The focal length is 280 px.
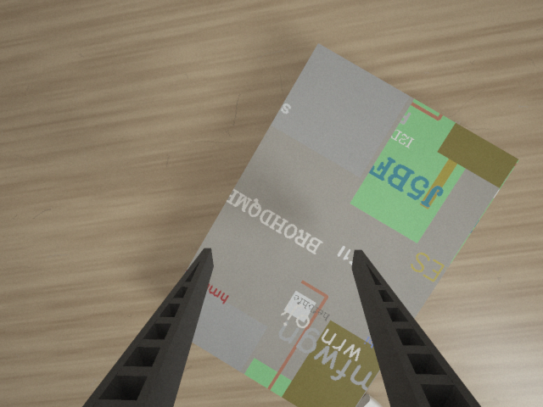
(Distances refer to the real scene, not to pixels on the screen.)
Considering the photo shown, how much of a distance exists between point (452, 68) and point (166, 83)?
16.9cm

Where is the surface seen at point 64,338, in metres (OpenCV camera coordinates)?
(-0.136, 0.089, 0.186)

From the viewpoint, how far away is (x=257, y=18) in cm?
16.9

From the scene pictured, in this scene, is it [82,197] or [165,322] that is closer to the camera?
[165,322]

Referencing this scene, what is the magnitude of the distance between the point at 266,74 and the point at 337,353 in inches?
6.50

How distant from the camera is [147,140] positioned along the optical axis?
17.6 centimetres

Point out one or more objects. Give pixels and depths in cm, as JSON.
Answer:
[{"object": "book", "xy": [327, 207], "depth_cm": 15.2}]

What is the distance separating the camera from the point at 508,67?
6.39 inches

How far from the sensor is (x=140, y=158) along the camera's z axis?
6.97 inches

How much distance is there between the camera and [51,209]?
182 millimetres

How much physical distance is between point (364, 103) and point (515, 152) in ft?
0.319

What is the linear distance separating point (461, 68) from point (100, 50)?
0.709 feet

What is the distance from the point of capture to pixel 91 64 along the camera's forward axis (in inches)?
6.92

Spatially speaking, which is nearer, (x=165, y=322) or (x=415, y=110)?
(x=165, y=322)

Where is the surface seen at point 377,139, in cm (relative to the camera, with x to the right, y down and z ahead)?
(5.6, -3.4, 14.8)

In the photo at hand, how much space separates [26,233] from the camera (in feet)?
0.604

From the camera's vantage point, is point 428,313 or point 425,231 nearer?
point 425,231

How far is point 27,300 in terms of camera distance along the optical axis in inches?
7.34
